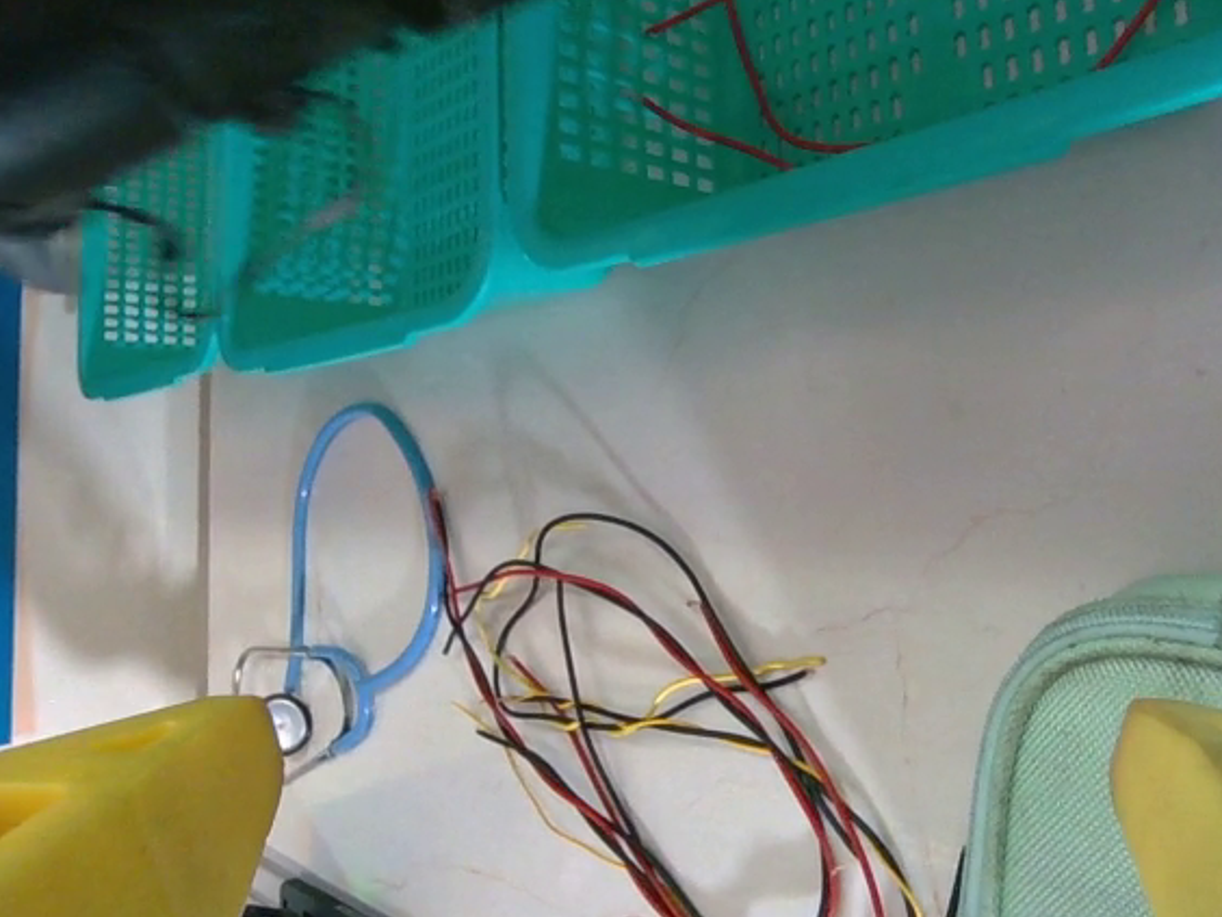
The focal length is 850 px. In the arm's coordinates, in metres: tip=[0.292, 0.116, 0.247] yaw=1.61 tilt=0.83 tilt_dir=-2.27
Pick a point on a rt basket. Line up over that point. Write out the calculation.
Rt basket: pixel (932, 40)
Spot straight below the gripper: (1081, 600)
Gap right in the picture: about -0.069 m
Gap up in the picture: about 0.200 m
Picture right, in the arm's axes = (cos(yaw), sin(yaw)) = (cos(1.61), sin(1.61)) = (-0.039, 0.999)
Picture up, in the arm's axes = (-sin(yaw), cos(yaw)) = (-0.999, -0.039)
Move = gap right * picture right + gap up * picture up = -0.069 * (-0.039, 0.999) + 0.200 * (-0.999, -0.039) = (-0.197, -0.077) m
Goal = tip + move = (0.292, 0.116) + (-0.197, -0.077) = (0.095, 0.039) m
Length of the move = sqrt((-0.197)^2 + (-0.077)^2) = 0.212 m
Lined up already (within 0.02 m)? 0.212 >= 0.02, so no
